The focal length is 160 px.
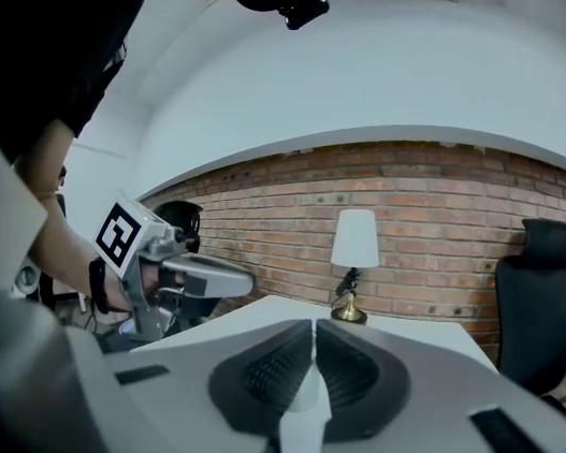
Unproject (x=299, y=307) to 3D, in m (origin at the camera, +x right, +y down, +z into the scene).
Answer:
(0.060, 0.334, 0.618)

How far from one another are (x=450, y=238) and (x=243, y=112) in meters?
1.133

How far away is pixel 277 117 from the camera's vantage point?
67.4 centimetres

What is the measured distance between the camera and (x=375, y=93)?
0.458m

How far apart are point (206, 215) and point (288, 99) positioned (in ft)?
2.867

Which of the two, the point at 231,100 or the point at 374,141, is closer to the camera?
the point at 374,141

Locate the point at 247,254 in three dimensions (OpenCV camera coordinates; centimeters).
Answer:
(-19.5, 15.3, 87.8)

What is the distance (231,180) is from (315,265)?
2.395 ft

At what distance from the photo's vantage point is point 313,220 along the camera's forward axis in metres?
0.694

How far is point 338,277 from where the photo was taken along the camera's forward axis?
0.609m

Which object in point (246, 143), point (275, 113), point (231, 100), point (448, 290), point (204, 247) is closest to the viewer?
point (448, 290)

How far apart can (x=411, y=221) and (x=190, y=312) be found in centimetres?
68.1

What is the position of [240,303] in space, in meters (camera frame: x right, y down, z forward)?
(-0.260, 0.440, 0.885)

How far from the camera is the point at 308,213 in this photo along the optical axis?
0.708 m

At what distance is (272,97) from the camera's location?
0.708 meters

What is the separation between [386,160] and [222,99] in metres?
1.072

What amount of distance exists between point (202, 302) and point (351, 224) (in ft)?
1.382

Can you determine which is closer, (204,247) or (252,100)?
(252,100)

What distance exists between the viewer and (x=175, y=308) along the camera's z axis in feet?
0.602

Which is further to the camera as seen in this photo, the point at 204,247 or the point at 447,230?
the point at 204,247

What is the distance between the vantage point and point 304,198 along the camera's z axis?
727mm

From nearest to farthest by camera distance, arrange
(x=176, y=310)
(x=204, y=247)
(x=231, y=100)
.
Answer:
(x=176, y=310) → (x=231, y=100) → (x=204, y=247)

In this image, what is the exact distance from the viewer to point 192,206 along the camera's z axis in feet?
2.417
